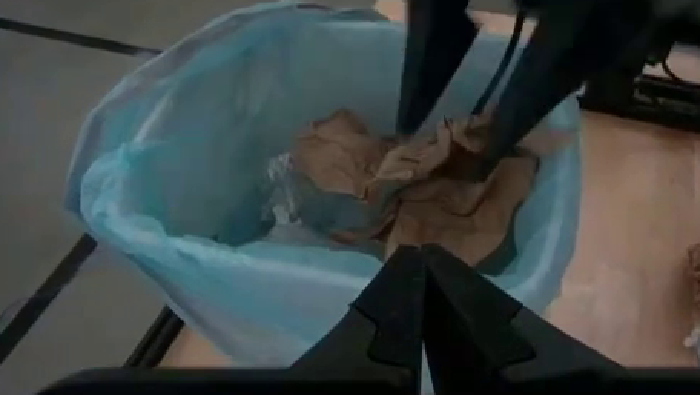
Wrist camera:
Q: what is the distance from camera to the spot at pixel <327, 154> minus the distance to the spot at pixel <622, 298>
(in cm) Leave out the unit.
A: -16.0
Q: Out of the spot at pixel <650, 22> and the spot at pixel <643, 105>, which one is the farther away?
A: spot at pixel <643, 105>
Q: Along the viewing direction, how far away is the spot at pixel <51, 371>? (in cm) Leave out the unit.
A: 144.8
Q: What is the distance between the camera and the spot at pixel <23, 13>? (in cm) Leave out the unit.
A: 267.5
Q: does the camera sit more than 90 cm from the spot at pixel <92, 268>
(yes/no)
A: yes
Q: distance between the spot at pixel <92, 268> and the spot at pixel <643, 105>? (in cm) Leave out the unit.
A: 162.0
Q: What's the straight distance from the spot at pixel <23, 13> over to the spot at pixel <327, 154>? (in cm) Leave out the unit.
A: 305.8
